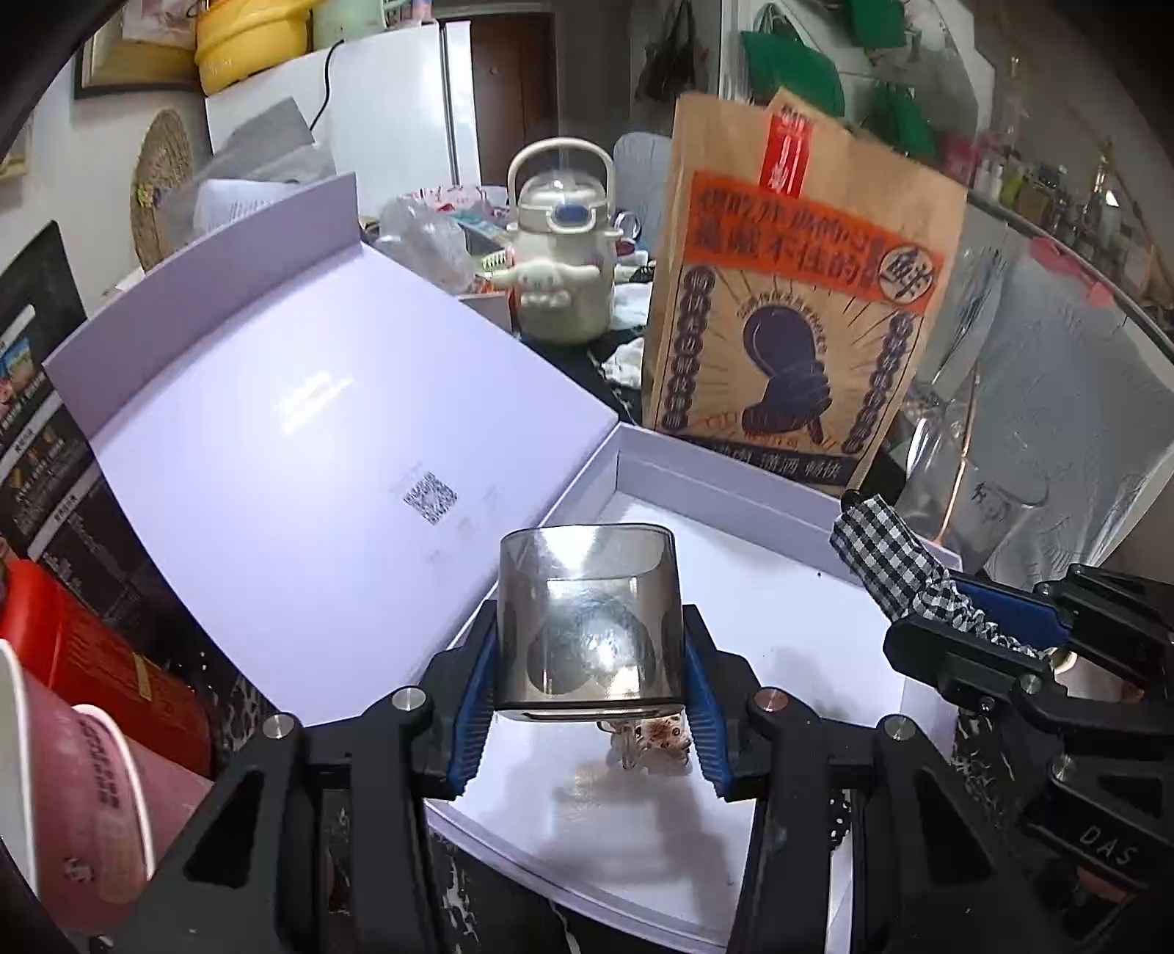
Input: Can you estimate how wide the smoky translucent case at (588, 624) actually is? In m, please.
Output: approx. 0.041 m
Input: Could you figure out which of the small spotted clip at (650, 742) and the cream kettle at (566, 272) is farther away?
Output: the cream kettle
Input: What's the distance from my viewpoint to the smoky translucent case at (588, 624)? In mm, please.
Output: approx. 94 mm
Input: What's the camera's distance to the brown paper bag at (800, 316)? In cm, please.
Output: approx. 19.5 cm
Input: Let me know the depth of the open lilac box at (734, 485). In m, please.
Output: approx. 0.244 m
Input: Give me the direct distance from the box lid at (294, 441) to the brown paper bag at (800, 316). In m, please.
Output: approx. 0.251 m
